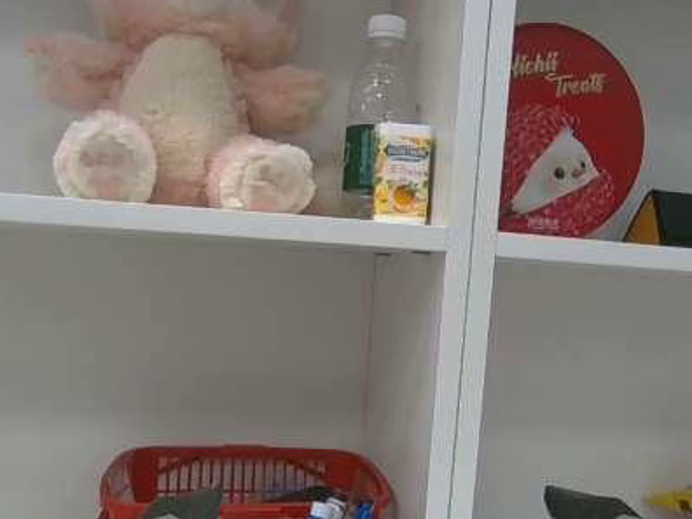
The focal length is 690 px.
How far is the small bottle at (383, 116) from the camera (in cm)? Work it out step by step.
True span ≈ 5.6 cm
Endpoints: (348, 113), (414, 119)
Span in the image = sqrt((414 - 348)^2 + (119 - 113)^2) = 66 px
Depth = focal length * true span / span in the image = 690 * 5.6 / 66 = 58.5 cm
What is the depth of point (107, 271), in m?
0.681
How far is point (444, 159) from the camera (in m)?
0.513
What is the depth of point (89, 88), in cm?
56.3
